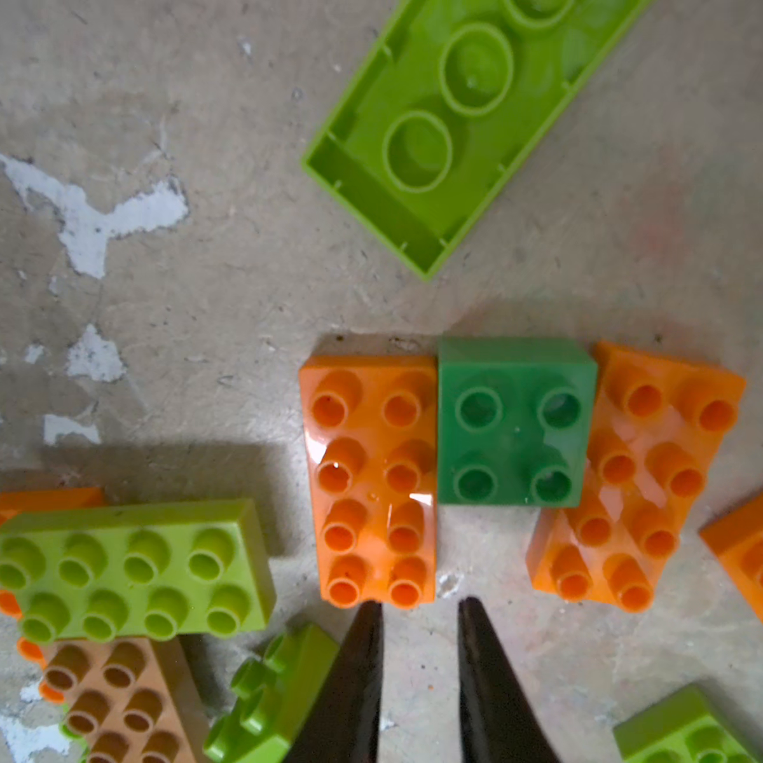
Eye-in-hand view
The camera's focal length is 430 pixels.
The gripper, to aim squarely at the orange brick near (373, 479), must move in the image up.
The TCP must translate sideways to align with the orange brick near (373, 479), by 0.01 m to the left.
For the fingertips to be even with the orange brick near (373, 479), the arm must advance 0.02 m.
